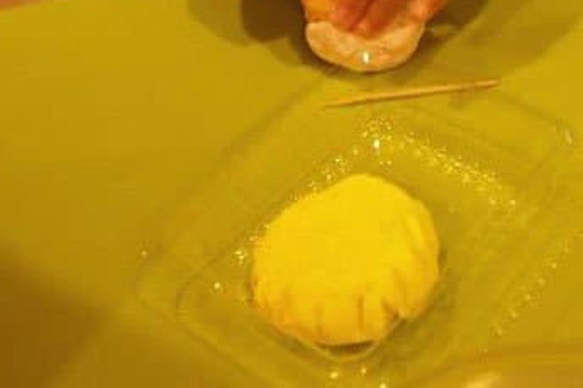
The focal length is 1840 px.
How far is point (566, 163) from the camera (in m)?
0.637
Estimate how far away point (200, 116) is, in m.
0.668
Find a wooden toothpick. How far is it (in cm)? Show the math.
Position in the image: (414, 92)
Edges: (324, 105), (497, 82)
Apparent size = √((497 - 324)² + (105 - 82)²) = 175 px
Real size ≈ 6.3 cm
Depth = focal length × real size / apparent size = 1840 × 6.3 / 175 = 66.2 cm
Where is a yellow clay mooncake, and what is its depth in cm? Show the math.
Position in the image: (346, 263)
Edges: (255, 304), (433, 224)
Apparent size = √((433 - 255)² + (304 - 224)²) = 195 px
Real size ≈ 6.4 cm
Depth = focal length × real size / apparent size = 1840 × 6.4 / 195 = 60.4 cm
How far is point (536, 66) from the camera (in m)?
0.669
